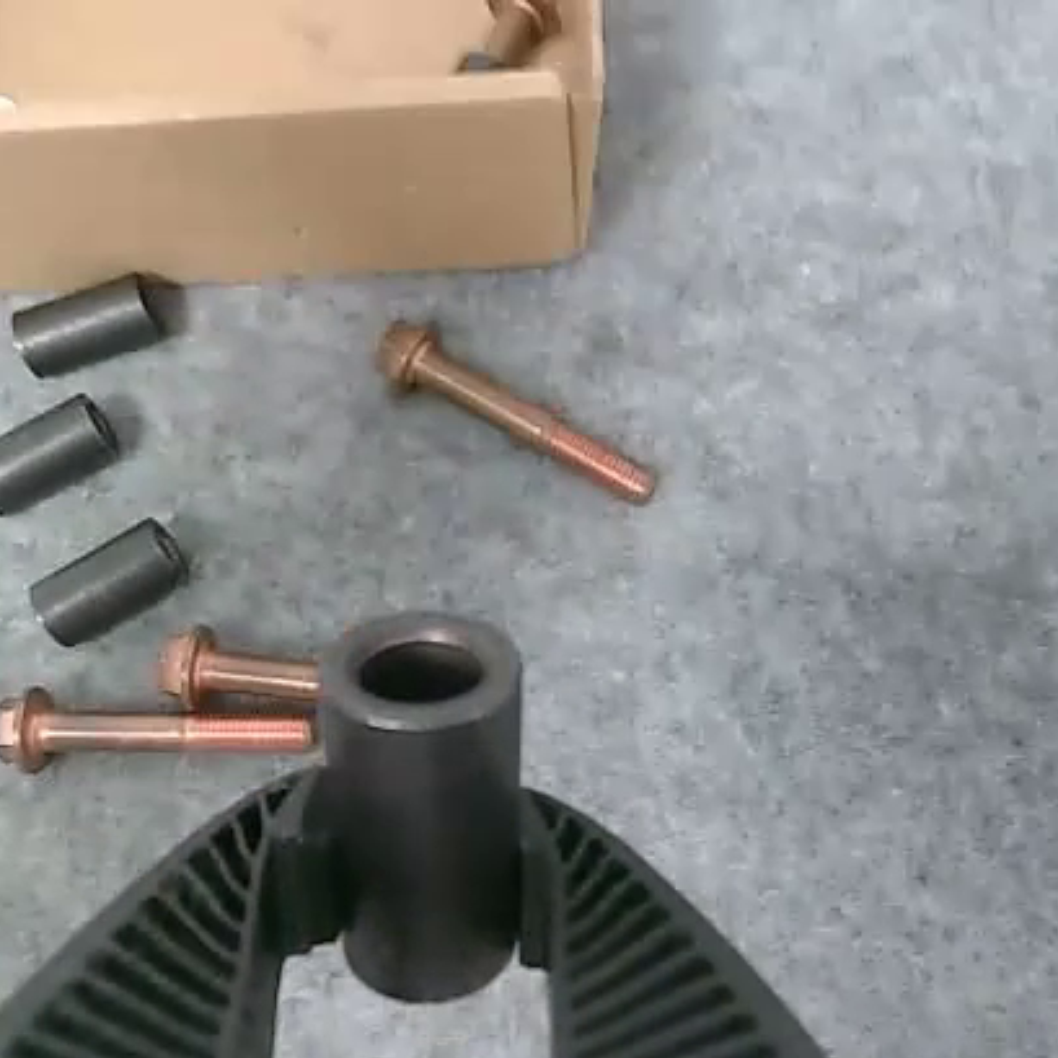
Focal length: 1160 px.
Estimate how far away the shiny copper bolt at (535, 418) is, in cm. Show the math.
Real span ≈ 7.4 cm
Opposite edges: (381, 343), (653, 475)
Span in the image = √((653 − 381)² + (475 − 343)²) = 302 px
Depth = focal length × real span / span in the image = 1160 × 7.4 / 302 = 28.4 cm
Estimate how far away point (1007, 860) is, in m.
0.259
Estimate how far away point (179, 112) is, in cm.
24.3
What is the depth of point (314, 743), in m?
0.275
